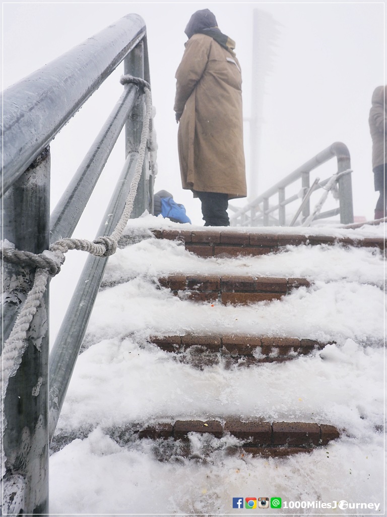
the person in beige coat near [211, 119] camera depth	8 ft
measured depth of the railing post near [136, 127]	6 ft
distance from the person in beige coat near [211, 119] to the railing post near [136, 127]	3 ft
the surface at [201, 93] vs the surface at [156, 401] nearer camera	The surface at [156, 401]
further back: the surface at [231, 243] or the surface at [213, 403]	The surface at [231, 243]
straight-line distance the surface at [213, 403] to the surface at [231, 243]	3 ft
